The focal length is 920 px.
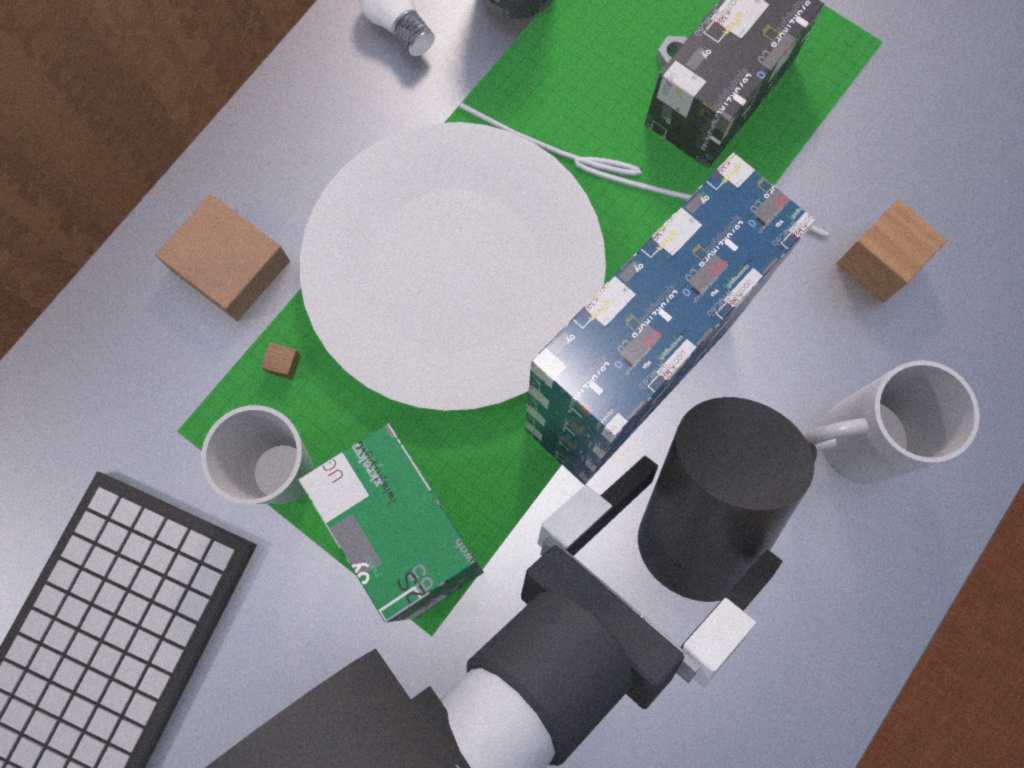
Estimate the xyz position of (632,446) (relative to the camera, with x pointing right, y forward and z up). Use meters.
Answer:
(0.091, 0.697, -0.047)

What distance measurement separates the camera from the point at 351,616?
667mm

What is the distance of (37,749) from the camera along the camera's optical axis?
2.066ft

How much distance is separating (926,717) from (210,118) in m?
1.291

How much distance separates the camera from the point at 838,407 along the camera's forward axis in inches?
26.67

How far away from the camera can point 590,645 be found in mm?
490

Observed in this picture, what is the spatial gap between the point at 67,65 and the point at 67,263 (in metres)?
0.261

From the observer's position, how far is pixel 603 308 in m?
0.506

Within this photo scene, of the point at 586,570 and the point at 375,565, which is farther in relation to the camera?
the point at 586,570

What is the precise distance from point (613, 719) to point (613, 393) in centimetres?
28.0

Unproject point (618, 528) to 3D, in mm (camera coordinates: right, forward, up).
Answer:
(79, 683, -107)

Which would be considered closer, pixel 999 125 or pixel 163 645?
pixel 163 645

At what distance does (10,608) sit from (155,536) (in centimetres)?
11.8

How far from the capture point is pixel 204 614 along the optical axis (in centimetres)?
65.4

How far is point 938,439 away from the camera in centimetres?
64.0

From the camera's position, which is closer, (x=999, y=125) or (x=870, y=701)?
(x=870, y=701)

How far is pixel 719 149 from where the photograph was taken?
727mm
